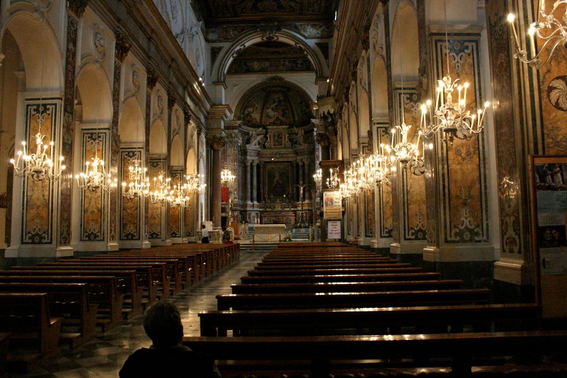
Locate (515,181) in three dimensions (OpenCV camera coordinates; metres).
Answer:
(2.44, -0.08, 4.69)

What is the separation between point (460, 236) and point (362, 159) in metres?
5.94

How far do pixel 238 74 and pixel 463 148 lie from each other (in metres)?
26.3

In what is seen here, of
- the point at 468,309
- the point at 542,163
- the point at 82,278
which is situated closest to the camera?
the point at 468,309

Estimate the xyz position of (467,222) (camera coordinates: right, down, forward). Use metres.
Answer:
(2.92, 0.54, 7.08)

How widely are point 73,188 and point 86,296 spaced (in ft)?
25.8

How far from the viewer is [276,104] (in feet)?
118

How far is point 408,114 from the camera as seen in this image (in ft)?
32.1

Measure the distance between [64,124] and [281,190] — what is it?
27800 mm

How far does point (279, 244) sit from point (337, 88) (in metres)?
8.12

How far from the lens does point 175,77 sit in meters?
19.7

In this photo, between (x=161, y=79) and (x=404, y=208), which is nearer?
(x=404, y=208)

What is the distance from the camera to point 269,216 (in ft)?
116

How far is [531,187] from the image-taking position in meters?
4.18

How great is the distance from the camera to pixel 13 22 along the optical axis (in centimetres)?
872

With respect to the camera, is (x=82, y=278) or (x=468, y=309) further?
(x=82, y=278)

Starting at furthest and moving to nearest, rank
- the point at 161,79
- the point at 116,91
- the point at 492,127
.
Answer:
the point at 161,79 > the point at 116,91 > the point at 492,127

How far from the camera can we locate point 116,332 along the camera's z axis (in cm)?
589

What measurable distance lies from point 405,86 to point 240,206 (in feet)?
83.5

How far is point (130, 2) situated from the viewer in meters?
13.6

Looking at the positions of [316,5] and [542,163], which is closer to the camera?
[542,163]

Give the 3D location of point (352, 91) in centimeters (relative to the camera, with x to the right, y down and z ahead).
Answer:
(262, -372, 1688)

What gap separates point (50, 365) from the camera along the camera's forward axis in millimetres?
4371
